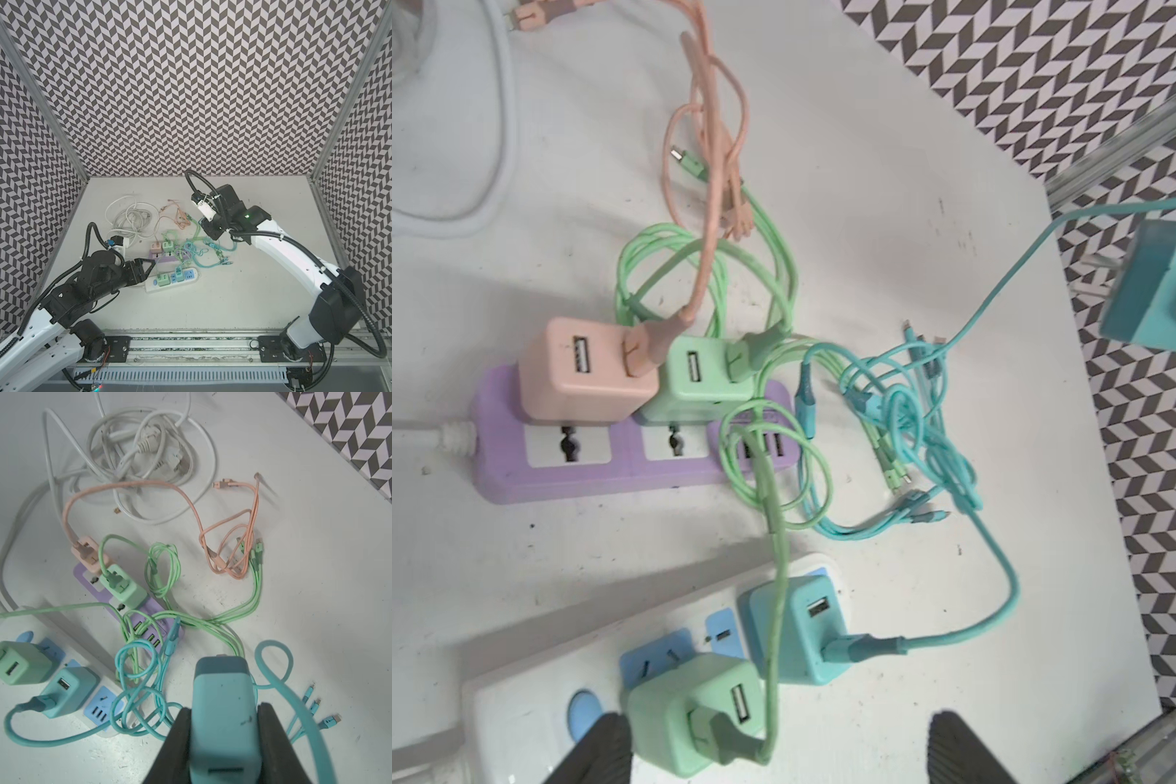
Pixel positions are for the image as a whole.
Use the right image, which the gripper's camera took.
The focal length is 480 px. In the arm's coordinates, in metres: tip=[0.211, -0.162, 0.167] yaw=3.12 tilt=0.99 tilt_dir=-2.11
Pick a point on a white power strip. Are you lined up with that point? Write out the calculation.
White power strip: at (516, 709)
Spot straight below the gripper: (573, 698)
Error right in the image ~ -0.020 m
Error up in the image ~ -0.002 m
Image right, in the arm's axes = (cos(yaw), sin(yaw)) = (cos(3.12), sin(3.12)) = (-1.000, 0.022)
Image up, in the arm's axes = (-sin(yaw), cos(yaw)) = (-0.022, -1.000)
Move = error right * image right + error up * image up = -0.020 * (-1.000, 0.022) + (-0.002) * (-0.022, -1.000) = (0.020, 0.002) m
Target = tip + move = (0.211, -0.162) + (0.020, 0.002) = (0.231, -0.160) m
Distance to move = sqrt(0.020**2 + 0.002**2) = 0.02010 m
Lined up (within 0.02 m)? 0.02010 >= 0.02, so no
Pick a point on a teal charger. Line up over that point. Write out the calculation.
Teal charger: at (796, 624)
Spot straight below the gripper: (573, 698)
Error right in the image ~ 0.077 m
Error up in the image ~ 0.026 m
Image right, in the arm's axes = (cos(yaw), sin(yaw)) = (cos(3.12), sin(3.12)) = (-1.000, 0.022)
Image up, in the arm's axes = (-sin(yaw), cos(yaw)) = (-0.022, -1.000)
Move = error right * image right + error up * image up = 0.077 * (-1.000, 0.022) + 0.026 * (-0.022, -1.000) = (-0.078, -0.024) m
Target = tip + move = (0.211, -0.162) + (-0.078, -0.024) = (0.133, -0.186) m
Distance to move = sqrt((-0.078)**2 + (-0.024)**2) = 0.082 m
Lined up already (within 0.02 m)? 0.082 >= 0.02, so no
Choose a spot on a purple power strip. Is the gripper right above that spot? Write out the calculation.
Purple power strip: at (501, 466)
Spot straight below the gripper: (573, 698)
Error right in the image ~ -0.039 m
Error up in the image ~ 0.080 m
Image right, in the arm's axes = (cos(yaw), sin(yaw)) = (cos(3.12), sin(3.12)) = (-1.000, 0.022)
Image up, in the arm's axes = (-sin(yaw), cos(yaw)) = (-0.022, -1.000)
Move = error right * image right + error up * image up = -0.039 * (-1.000, 0.022) + 0.080 * (-0.022, -1.000) = (0.037, -0.081) m
Target = tip + move = (0.211, -0.162) + (0.037, -0.081) = (0.248, -0.243) m
Distance to move = sqrt(0.037**2 + (-0.081)**2) = 0.089 m
Lined up (within 0.02 m)? 0.089 >= 0.02, so no
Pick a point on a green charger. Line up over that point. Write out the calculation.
Green charger: at (705, 375)
Spot straight below the gripper: (573, 698)
Error right in the image ~ 0.025 m
Error up in the image ~ 0.117 m
Image right, in the arm's axes = (cos(yaw), sin(yaw)) = (cos(3.12), sin(3.12)) = (-1.000, 0.022)
Image up, in the arm's axes = (-sin(yaw), cos(yaw)) = (-0.022, -1.000)
Move = error right * image right + error up * image up = 0.025 * (-1.000, 0.022) + 0.117 * (-0.022, -1.000) = (-0.028, -0.116) m
Target = tip + move = (0.211, -0.162) + (-0.028, -0.116) = (0.183, -0.278) m
Distance to move = sqrt((-0.028)**2 + (-0.116)**2) = 0.119 m
Lined up already (within 0.02 m)? 0.119 >= 0.02, so no
